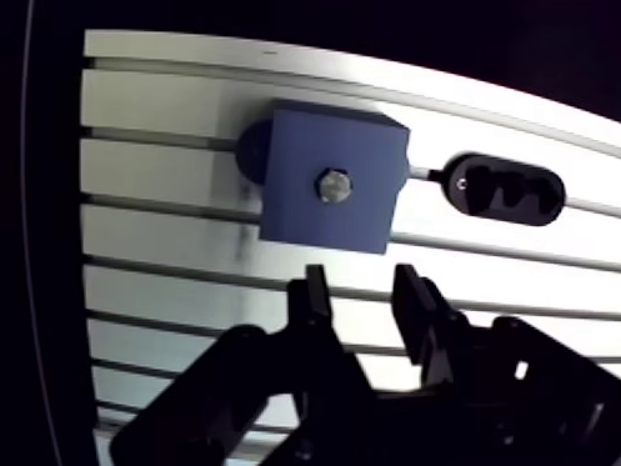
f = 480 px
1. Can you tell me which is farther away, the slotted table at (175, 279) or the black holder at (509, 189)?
slotted table
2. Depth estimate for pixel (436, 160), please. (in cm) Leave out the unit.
33.1
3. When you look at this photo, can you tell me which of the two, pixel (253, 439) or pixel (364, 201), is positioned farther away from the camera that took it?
pixel (253, 439)
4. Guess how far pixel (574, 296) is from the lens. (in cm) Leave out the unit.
38.1
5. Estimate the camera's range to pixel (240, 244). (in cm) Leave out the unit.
34.6
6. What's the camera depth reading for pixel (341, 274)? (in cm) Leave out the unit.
36.1
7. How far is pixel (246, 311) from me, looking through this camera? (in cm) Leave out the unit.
36.5
